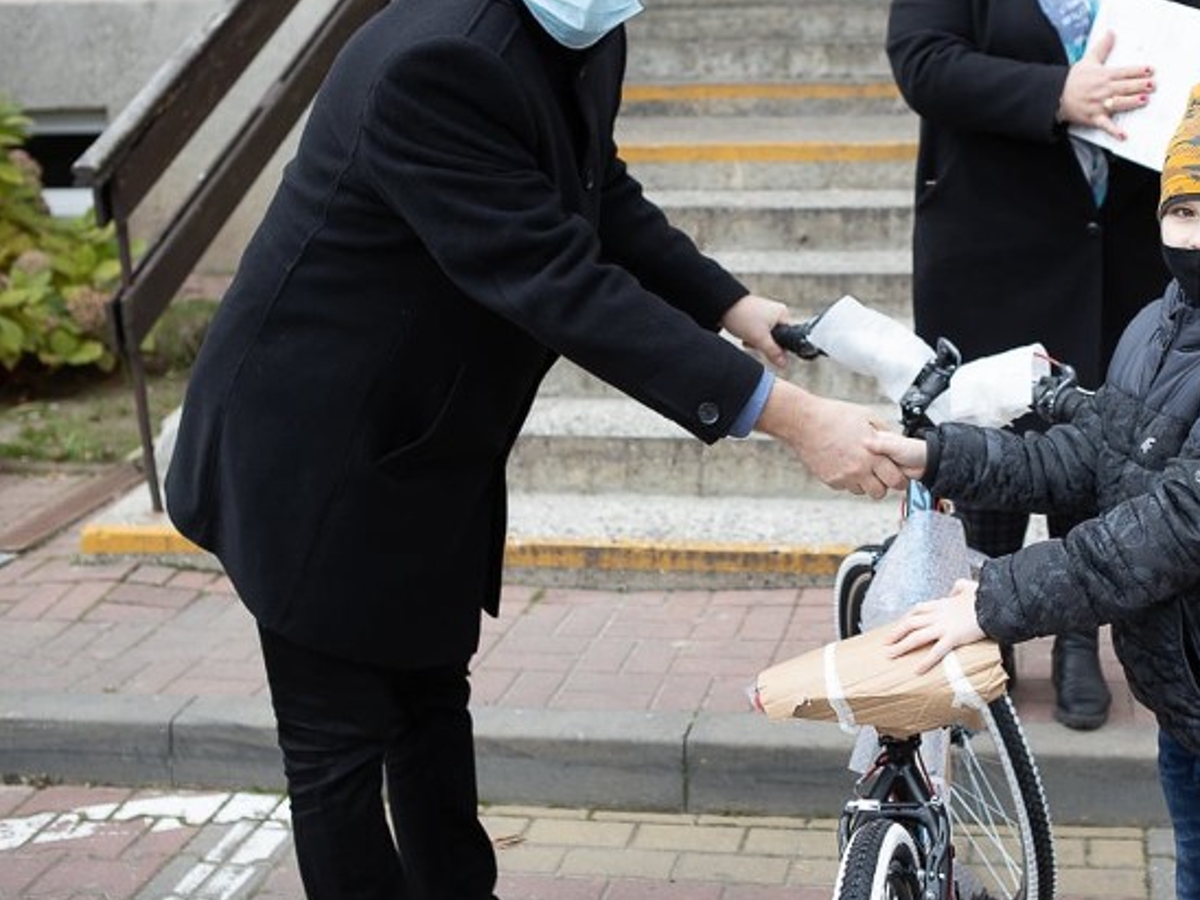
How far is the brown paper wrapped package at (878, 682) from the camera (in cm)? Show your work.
Edge pixels: (766, 668), (1000, 697)
Real size ≈ 31.5 cm
Size in pixels = √((1000 - 766)² + (697 - 668)²) = 236 px
Focal length ≈ 1690 px
Distance from the camera = focal length × real size / size in pixels = 1690 × 31.5 / 236 = 225.6 cm
